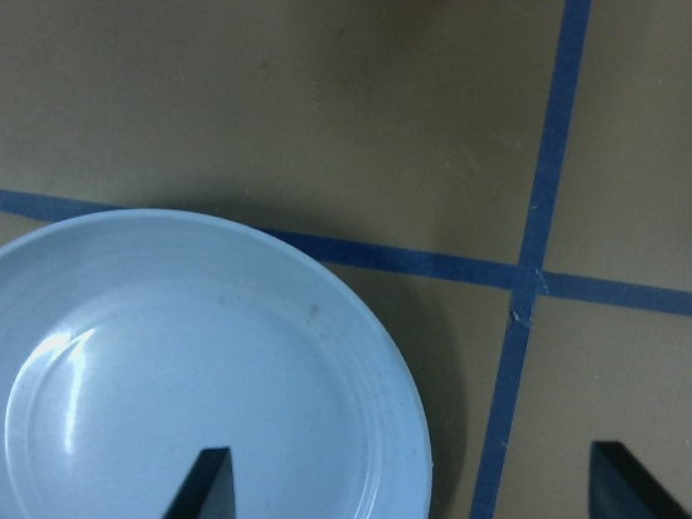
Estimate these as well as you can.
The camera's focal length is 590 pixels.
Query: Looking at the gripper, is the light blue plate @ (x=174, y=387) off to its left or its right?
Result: Left
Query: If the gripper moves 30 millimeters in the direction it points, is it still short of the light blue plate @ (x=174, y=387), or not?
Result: Yes
